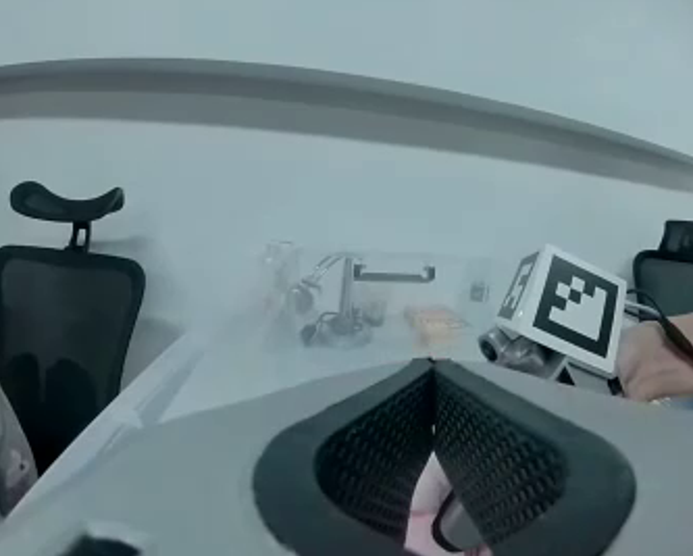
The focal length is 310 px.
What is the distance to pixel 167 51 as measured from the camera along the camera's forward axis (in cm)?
73.7

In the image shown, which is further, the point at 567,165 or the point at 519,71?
the point at 567,165

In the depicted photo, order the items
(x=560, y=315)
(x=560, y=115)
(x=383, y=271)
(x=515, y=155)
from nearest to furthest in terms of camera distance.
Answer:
(x=560, y=315), (x=383, y=271), (x=560, y=115), (x=515, y=155)

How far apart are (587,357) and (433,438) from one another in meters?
0.111

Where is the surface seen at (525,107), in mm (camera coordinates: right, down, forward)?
(557, -535, 792)

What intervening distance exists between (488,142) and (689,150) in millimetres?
1059

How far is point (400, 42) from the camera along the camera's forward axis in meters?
0.734

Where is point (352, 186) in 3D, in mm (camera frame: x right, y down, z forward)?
(14, -291, 991)

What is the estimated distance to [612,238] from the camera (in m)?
1.050

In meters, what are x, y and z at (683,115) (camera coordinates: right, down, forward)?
(1.493, -0.667, 0.775)

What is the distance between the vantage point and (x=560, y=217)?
1.021 metres

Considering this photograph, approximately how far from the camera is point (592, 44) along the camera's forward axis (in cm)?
71.5

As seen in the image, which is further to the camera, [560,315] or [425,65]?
[425,65]

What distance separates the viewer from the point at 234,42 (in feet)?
2.410

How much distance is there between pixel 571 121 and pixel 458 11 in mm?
559

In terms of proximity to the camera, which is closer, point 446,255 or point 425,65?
point 425,65

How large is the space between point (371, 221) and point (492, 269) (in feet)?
1.557

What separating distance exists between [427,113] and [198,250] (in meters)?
0.884

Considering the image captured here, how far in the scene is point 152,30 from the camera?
28.24 inches

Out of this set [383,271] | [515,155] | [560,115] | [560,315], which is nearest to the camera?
[560,315]

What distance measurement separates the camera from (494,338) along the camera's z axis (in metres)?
0.211

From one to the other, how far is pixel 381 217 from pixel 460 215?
27.7cm

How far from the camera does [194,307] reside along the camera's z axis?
3.569ft
